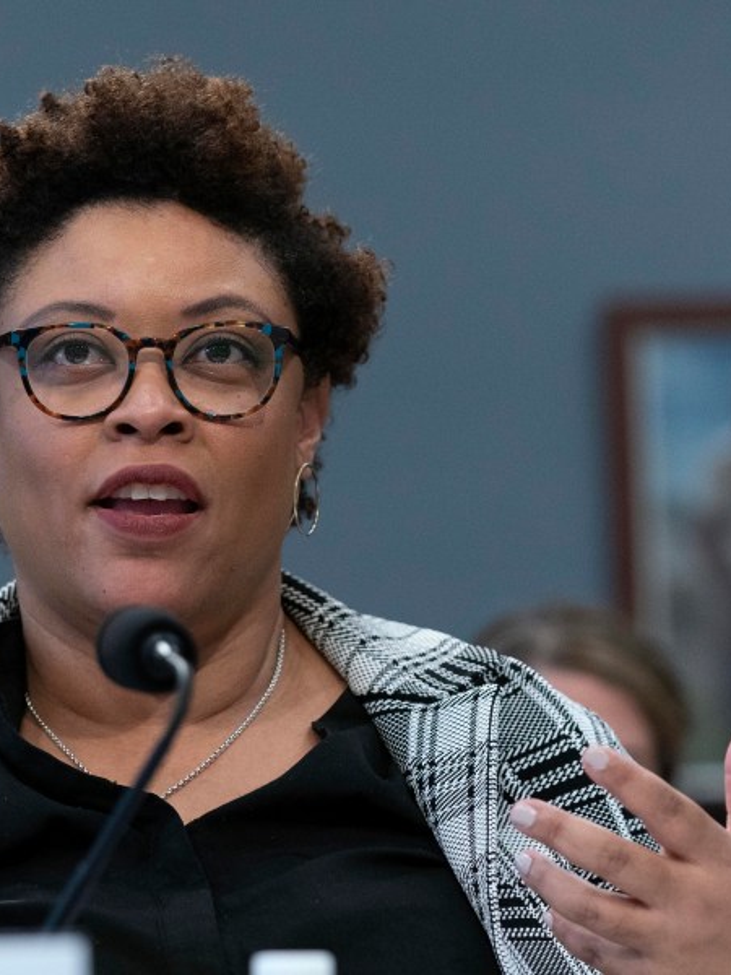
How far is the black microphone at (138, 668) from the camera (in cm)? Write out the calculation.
Edge pixels: (134, 605), (74, 922)
Real size across the view ≈ 21.9 cm
Size in the image = sqrt((134 - 74)^2 + (922 - 605)^2) = 323 px
Focal length ≈ 4110 px
Depth = focal length * real size / size in the image = 4110 * 21.9 / 323 = 278.7 cm
